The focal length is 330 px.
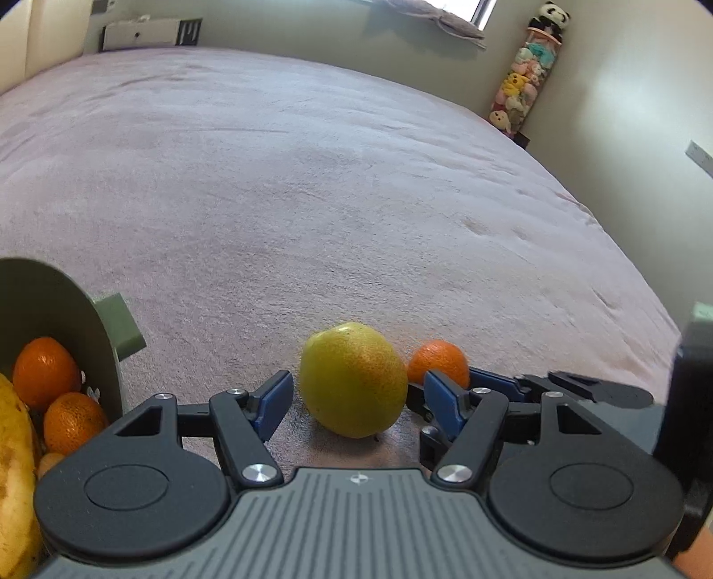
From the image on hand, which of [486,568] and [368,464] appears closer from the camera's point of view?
[486,568]

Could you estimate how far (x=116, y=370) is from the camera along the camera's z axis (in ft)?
0.332

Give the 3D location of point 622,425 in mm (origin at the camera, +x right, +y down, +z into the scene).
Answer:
(135, 65, 121)

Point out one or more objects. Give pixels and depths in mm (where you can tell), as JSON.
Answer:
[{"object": "orange", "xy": [439, 360]}, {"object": "yellow-green fruit", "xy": [354, 381], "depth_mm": 167}, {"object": "green container", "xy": [107, 356], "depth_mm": 111}, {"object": "yellow fruit", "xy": [15, 467]}]

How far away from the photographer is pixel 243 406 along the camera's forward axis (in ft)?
0.332

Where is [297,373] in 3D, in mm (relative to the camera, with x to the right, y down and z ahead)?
(-40, 49, 211)

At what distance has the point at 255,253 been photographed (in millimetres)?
274

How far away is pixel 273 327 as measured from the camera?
0.757 feet

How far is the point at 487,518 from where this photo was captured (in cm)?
4.7

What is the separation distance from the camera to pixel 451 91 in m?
1.893

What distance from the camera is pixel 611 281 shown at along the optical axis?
1.661ft

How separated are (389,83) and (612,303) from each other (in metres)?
1.134

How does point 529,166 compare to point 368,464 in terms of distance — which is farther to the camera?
point 529,166

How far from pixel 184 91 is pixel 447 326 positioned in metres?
0.688

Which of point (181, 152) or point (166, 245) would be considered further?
point (181, 152)

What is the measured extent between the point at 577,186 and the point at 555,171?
0.219 meters

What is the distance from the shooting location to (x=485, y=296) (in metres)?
0.326

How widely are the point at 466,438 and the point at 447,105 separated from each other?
1.395 meters
